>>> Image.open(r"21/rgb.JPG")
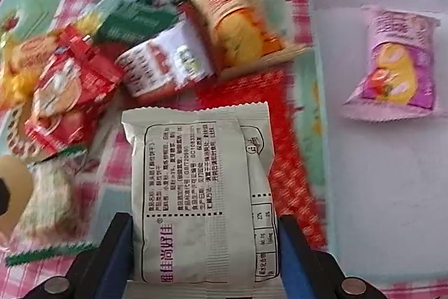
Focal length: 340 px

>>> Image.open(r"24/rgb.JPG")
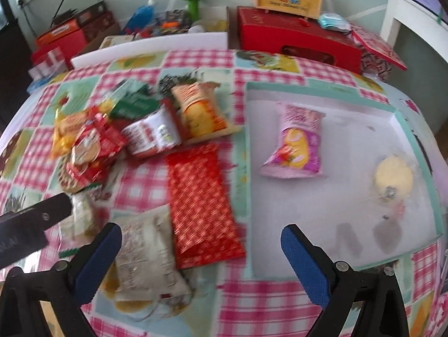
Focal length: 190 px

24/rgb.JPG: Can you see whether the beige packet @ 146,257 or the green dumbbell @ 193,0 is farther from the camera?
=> The farther one is the green dumbbell.
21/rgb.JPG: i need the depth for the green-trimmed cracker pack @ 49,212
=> I'd estimate 18.9 centimetres.
